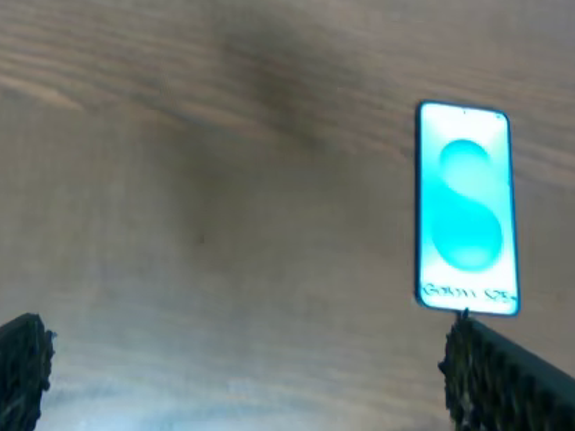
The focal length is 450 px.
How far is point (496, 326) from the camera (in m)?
0.321
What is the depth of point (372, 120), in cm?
35.2
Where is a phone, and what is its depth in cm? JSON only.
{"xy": [465, 230], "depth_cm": 33.1}
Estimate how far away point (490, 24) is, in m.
0.390
